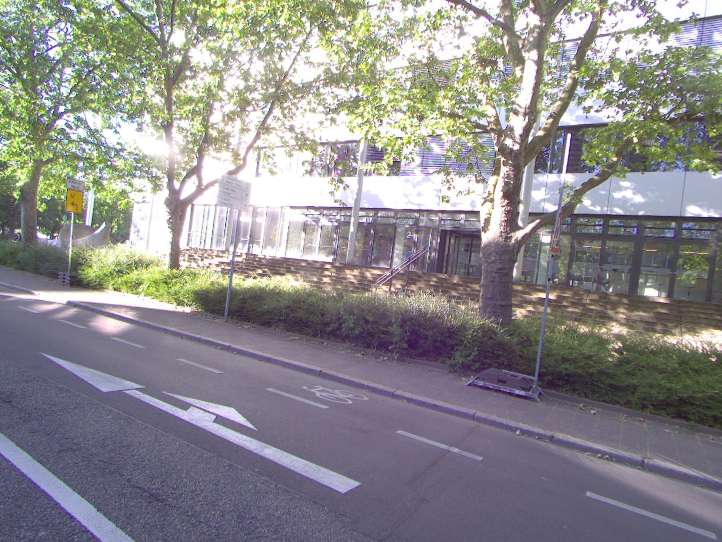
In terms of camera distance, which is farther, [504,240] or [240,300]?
[240,300]

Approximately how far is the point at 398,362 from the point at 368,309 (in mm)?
1652

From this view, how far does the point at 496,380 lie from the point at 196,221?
1198 inches

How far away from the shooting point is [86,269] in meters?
15.0

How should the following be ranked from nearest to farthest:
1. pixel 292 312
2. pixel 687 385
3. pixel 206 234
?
pixel 687 385 < pixel 292 312 < pixel 206 234

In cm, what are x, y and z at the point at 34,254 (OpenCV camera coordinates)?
(-1261, -59, 1719)

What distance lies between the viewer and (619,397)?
7.05m

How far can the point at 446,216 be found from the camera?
27489mm

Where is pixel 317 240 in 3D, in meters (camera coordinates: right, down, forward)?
(-2.56, -1.70, 26.61)

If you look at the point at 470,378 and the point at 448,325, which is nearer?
the point at 470,378

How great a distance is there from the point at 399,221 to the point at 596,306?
1252 centimetres

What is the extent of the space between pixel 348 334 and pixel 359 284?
8.61 meters

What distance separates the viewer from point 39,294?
1277 centimetres

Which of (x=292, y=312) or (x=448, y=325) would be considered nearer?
(x=448, y=325)

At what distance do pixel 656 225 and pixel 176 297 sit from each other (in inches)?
864

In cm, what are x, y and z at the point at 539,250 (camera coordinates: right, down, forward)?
(827, -89, 2069)

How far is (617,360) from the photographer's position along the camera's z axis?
25.5ft

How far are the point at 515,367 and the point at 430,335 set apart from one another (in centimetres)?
164

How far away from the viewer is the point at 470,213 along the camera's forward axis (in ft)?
71.8

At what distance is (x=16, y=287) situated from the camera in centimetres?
1357

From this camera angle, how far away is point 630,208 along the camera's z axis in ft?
59.8

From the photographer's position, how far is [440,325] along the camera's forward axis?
8.65 m

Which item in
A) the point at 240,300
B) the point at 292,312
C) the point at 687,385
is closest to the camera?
the point at 687,385
